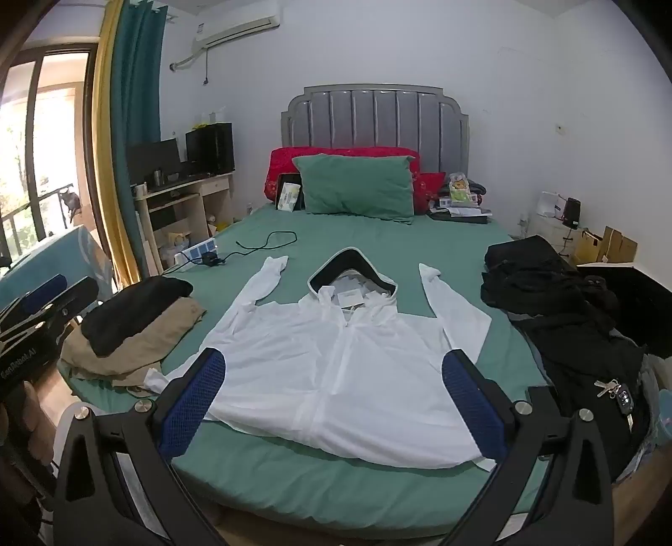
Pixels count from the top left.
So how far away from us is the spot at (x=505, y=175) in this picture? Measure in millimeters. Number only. 1695
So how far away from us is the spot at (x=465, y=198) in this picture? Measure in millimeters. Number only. 1335
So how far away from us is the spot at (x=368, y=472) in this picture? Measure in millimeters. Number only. 286
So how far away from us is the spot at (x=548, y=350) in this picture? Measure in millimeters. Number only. 405
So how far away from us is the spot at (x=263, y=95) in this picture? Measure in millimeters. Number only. 1738
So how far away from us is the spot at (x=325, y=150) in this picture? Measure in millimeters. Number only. 1630
